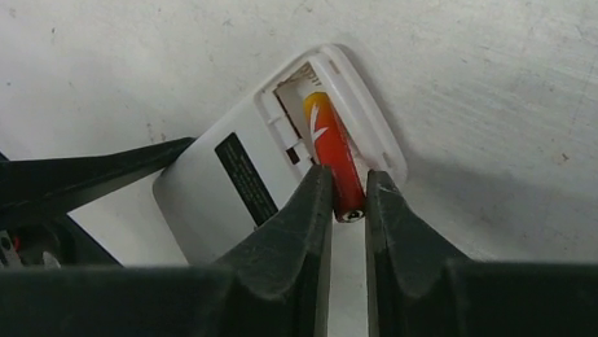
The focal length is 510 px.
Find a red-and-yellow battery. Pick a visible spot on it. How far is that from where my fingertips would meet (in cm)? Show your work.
Where the fingertips would meet: pixel (349, 182), depth ≈ 14.9 cm
Red-and-yellow battery: pixel (329, 139), depth ≈ 15.5 cm
Ahead = object depth - fingertip depth = 15.5 - 14.9 = 0.6 cm
Right of the fingertips ≈ -0.6 cm
Down from the fingertips ≈ -1.2 cm
Straight-line distance = sqrt(ahead^2 + right^2 + down^2) = sqrt(0.6^2 + (-0.6)^2 + (-1.2)^2) = 1.5 cm
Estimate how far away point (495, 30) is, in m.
0.134
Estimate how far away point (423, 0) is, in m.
0.144
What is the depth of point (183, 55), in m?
0.220
